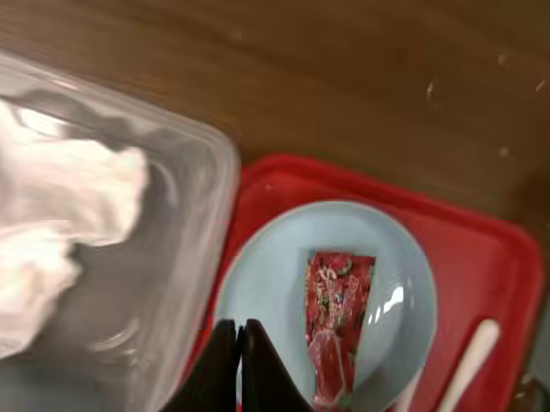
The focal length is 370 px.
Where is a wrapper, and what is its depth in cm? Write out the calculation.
Location: (335, 309)
Edges: (306, 327), (360, 336)
Apparent size = sqrt((360 - 306)**2 + (336 - 327)**2) = 55 px
Real size ~ 4.6 cm
Depth = focal length * real size / apparent size = 370 * 4.6 / 55 = 30.9 cm
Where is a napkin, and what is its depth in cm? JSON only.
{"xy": [1, 218], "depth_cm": 22.4}
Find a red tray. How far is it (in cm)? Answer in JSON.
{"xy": [471, 247], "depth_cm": 33.3}
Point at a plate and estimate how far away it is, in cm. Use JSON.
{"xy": [269, 258], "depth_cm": 29.0}
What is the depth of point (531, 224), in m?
0.348
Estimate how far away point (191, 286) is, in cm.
27.7
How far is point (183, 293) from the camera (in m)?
0.277
